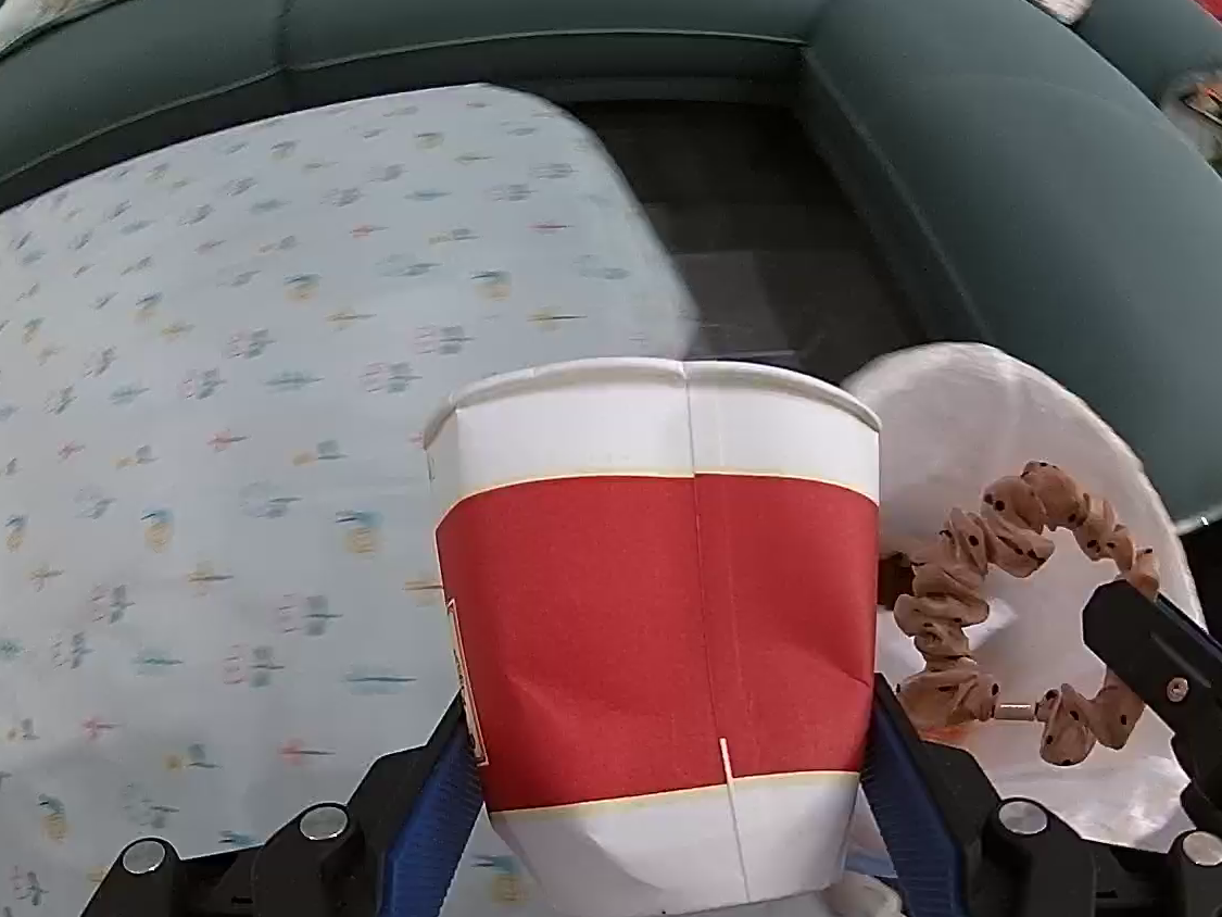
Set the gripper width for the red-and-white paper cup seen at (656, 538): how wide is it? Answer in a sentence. Width-wise, the red-and-white paper cup seen at (656, 538) comes in at 6.8 centimetres.
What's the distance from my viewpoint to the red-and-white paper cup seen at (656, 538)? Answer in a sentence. The red-and-white paper cup seen at (656, 538) is at a depth of 10.0 centimetres.
